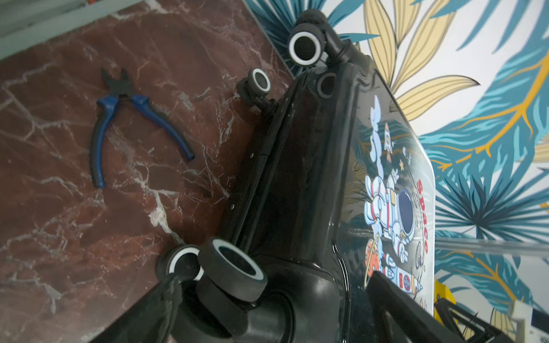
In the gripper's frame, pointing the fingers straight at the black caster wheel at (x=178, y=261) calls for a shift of 123 mm to the left and 121 mm down.
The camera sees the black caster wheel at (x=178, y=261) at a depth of 247 mm.
